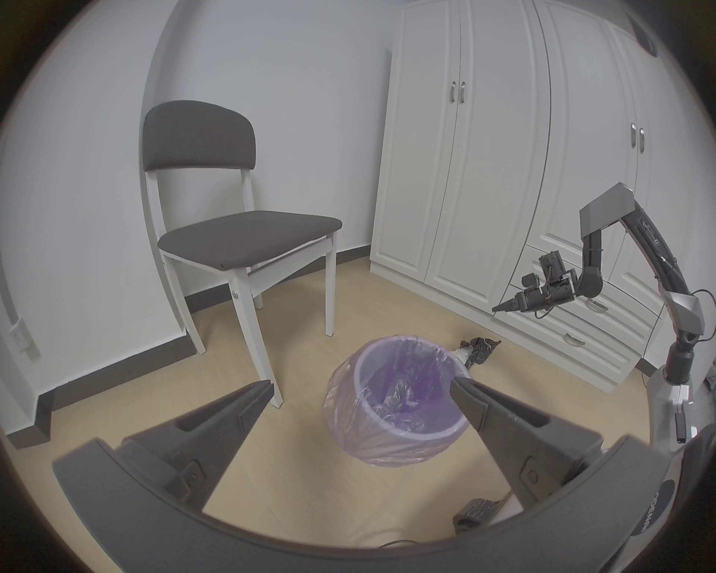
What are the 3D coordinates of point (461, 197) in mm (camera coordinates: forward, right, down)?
(745, 463, -399)

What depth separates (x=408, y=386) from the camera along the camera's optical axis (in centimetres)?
44.7

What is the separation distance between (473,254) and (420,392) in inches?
26.22

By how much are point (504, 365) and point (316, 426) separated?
0.74 meters

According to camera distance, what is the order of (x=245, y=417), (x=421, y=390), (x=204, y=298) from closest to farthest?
(x=245, y=417) → (x=421, y=390) → (x=204, y=298)

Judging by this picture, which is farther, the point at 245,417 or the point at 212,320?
the point at 212,320

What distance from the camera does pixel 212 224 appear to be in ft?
1.31

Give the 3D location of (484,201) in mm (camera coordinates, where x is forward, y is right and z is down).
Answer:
(680, 540, -366)

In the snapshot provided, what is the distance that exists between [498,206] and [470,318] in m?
0.55

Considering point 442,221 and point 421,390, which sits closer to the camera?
point 421,390

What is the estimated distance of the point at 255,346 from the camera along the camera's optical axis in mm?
335

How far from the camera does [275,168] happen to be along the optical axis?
30.39 inches

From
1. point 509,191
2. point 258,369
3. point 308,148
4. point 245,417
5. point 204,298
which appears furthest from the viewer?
point 308,148

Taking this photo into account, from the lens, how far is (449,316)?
3.028 feet

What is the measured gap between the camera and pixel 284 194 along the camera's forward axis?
0.87 m

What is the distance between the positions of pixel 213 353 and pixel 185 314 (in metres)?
0.18

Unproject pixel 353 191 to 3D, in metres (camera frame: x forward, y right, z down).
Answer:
(1.166, -0.019, -0.621)

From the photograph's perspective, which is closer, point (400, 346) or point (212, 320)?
point (400, 346)

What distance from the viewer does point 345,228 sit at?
125.9 centimetres

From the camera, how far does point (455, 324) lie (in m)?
0.87

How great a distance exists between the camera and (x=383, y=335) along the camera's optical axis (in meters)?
0.77

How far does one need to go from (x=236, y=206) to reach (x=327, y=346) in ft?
2.34

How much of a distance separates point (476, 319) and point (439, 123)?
96.1 cm
